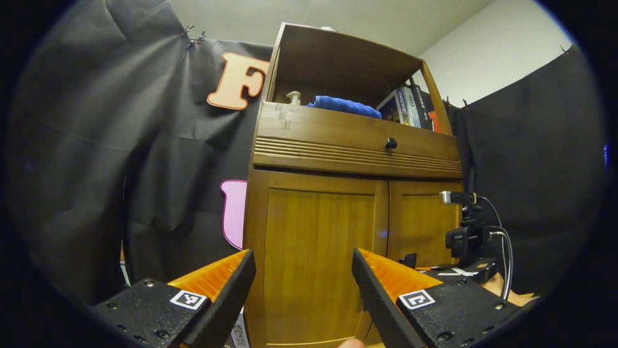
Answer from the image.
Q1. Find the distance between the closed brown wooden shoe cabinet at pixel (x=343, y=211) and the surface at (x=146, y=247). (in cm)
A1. 59.7 cm

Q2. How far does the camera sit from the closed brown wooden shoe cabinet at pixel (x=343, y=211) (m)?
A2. 0.356 m

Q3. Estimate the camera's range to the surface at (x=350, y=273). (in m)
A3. 0.336 m

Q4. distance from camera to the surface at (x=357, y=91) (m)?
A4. 0.804 m

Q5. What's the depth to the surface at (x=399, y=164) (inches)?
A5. 15.8 in

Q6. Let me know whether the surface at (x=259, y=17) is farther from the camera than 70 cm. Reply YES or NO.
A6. YES

